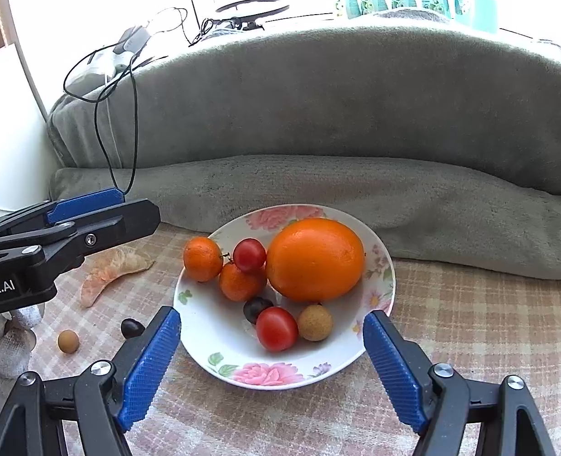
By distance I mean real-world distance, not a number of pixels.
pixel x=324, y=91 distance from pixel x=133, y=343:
0.230 m
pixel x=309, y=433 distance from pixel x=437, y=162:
0.243 m
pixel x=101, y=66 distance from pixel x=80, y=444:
0.494 m
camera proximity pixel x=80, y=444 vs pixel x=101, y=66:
pixel x=80, y=444
